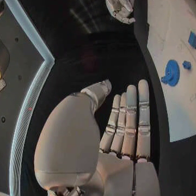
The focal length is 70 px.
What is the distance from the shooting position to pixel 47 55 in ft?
4.740

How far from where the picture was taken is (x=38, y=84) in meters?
1.159

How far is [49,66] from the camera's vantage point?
1409 mm

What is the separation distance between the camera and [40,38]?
1356mm

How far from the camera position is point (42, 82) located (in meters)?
1.218

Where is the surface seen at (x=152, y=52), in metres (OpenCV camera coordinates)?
(0.277, -0.193, 0.298)

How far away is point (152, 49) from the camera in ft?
0.950

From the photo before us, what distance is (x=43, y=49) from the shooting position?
1410 mm

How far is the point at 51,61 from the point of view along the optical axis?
4.791 feet

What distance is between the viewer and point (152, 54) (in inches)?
12.07
